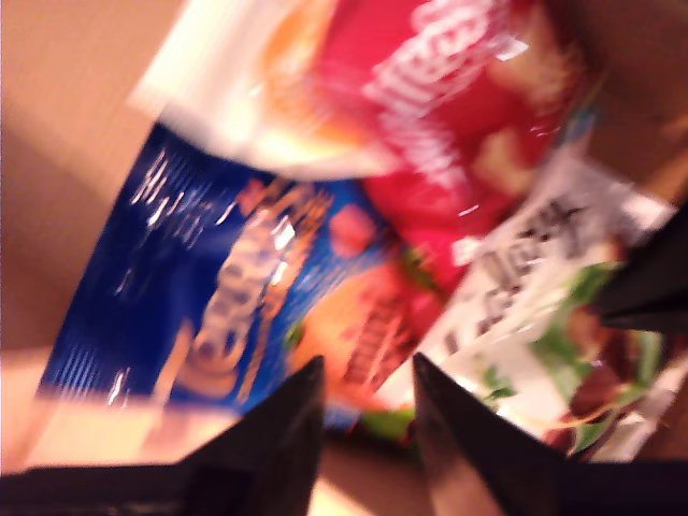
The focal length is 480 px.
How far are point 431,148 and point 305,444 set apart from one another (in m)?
0.109

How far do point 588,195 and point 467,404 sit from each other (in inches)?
4.36

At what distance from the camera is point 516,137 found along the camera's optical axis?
174 millimetres

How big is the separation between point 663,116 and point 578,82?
0.042 meters

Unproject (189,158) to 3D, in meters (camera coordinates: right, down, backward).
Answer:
(-0.056, -0.037, -0.170)

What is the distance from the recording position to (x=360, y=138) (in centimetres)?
16.8

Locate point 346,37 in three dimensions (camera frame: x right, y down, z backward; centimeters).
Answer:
(-0.2, -7.3, -15.7)

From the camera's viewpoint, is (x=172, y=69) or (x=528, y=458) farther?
(x=172, y=69)

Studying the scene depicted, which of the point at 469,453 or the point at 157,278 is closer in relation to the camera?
the point at 469,453

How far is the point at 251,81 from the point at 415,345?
0.109m

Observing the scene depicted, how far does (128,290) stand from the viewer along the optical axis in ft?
0.579

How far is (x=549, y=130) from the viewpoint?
0.578 ft

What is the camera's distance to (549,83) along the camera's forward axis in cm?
17.3

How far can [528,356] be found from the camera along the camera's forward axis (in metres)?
0.185

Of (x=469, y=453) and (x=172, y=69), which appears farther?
(x=172, y=69)

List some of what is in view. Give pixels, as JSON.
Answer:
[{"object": "blue bag", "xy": [214, 280]}]

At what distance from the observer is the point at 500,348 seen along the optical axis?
0.608 ft

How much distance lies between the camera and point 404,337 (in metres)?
0.184
